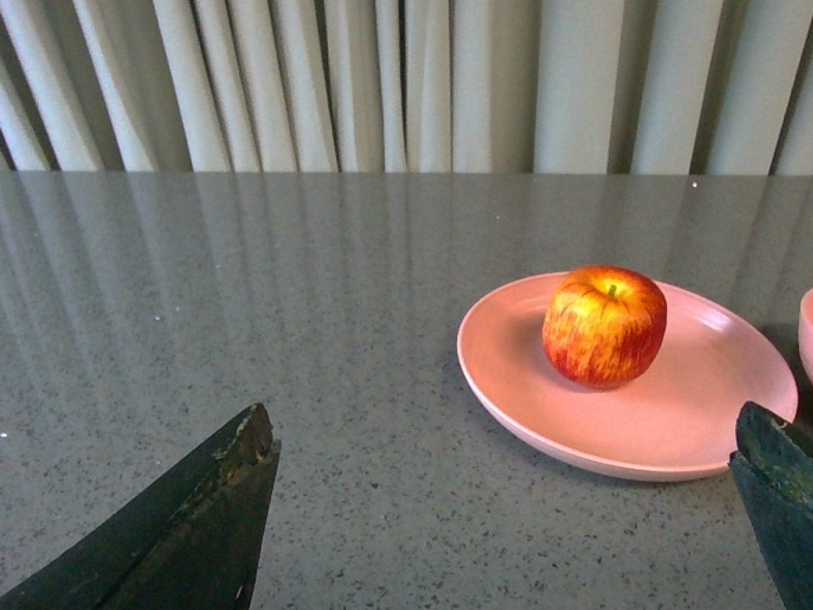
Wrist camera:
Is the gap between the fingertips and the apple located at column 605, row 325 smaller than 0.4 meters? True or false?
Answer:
True
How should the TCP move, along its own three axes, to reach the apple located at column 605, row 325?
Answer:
0.079 meters right, 0.096 meters down and 0.175 meters forward
